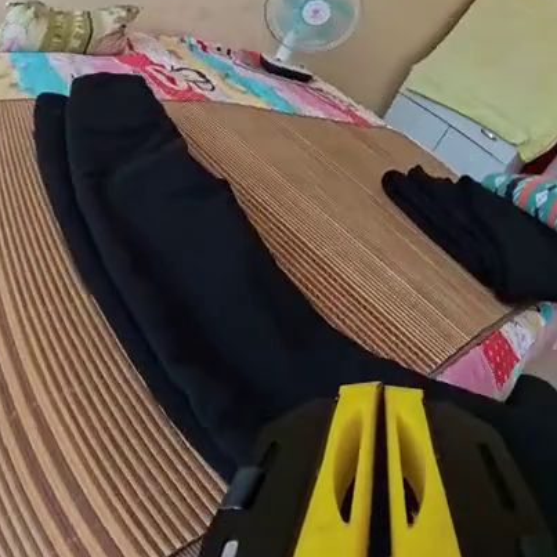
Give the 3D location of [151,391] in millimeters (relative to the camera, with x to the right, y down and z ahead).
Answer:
(-97, 77, 281)

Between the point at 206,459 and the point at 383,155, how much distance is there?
0.971m

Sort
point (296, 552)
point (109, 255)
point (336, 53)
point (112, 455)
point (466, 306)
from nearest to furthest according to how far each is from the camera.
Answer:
1. point (296, 552)
2. point (112, 455)
3. point (109, 255)
4. point (466, 306)
5. point (336, 53)

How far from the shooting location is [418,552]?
0.187ft

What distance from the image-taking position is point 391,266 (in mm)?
570

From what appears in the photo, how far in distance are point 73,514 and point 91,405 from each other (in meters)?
0.080

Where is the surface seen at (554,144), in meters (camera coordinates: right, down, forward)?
(1.317, -0.785, 1.656)

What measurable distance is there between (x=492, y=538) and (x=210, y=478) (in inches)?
8.73

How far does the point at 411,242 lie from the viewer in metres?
0.666

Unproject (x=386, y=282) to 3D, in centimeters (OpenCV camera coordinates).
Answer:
(14.5, 0.3, 52.5)

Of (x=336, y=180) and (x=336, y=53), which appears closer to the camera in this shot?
(x=336, y=180)

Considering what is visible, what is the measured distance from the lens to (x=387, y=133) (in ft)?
4.121

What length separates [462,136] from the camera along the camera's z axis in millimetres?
1938

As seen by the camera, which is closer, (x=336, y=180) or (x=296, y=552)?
(x=296, y=552)

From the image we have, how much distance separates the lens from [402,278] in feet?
1.814

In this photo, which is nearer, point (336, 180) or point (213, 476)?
point (213, 476)

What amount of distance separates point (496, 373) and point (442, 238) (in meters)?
0.321

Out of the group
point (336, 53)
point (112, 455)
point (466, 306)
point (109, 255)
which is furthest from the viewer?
point (336, 53)

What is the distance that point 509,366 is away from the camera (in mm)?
494

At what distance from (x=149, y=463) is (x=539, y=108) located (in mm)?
2226

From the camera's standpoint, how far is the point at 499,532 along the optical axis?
0.185 feet

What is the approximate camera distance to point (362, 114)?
4.436ft

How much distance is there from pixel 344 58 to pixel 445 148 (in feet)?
2.366
